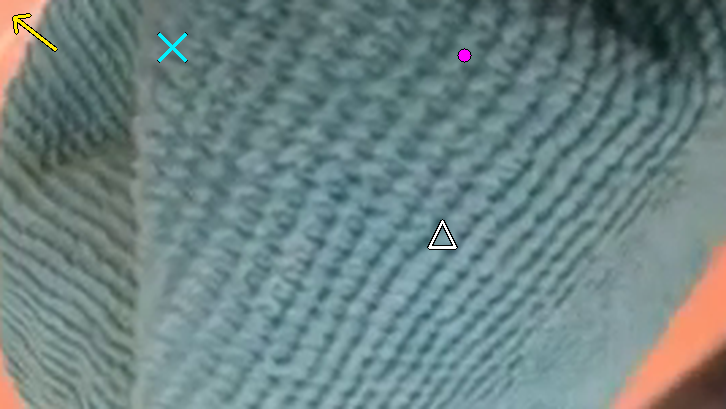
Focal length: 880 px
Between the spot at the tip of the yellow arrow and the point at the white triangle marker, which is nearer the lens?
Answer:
The point at the white triangle marker
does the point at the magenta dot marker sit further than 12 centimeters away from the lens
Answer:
No
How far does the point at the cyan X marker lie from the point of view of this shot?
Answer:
7 centimeters
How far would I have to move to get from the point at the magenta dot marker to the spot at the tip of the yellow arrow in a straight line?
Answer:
14 centimeters
